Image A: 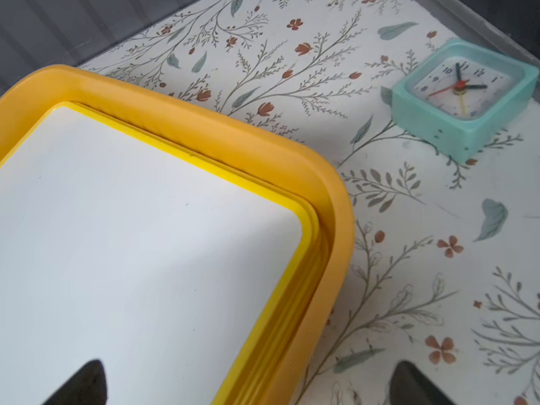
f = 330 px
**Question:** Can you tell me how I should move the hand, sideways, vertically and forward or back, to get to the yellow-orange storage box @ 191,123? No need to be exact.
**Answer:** left: 4 cm, up: 3 cm and forward: 15 cm

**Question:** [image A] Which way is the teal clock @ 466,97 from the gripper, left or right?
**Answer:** right

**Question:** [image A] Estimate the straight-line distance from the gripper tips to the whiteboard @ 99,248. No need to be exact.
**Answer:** 15 cm

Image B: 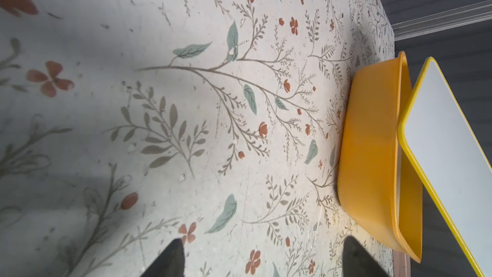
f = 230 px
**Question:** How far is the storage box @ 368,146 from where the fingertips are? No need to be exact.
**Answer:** 22 cm

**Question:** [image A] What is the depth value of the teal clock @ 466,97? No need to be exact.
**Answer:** 21 cm

